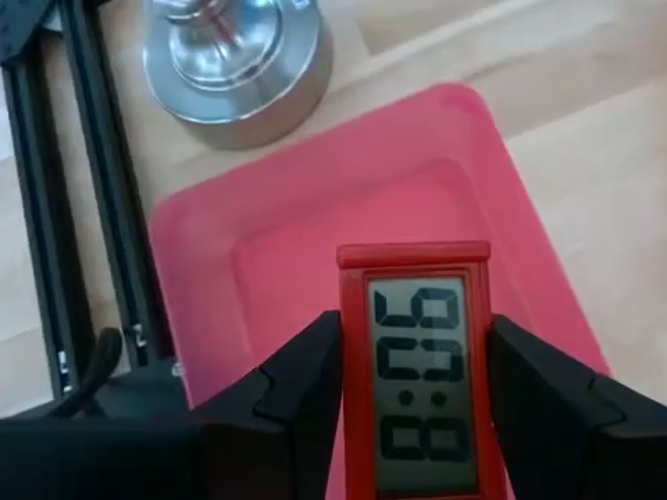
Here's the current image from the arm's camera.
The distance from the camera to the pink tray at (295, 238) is 298 mm.
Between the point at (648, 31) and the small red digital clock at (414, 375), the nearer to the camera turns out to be the small red digital clock at (414, 375).
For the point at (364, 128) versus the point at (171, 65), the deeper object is the point at (171, 65).
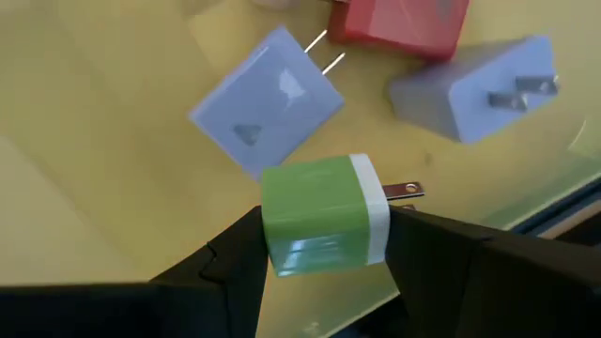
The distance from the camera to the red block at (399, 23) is 132 mm.
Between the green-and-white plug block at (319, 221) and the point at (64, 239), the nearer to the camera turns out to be the green-and-white plug block at (319, 221).
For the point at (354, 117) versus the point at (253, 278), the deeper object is the point at (354, 117).
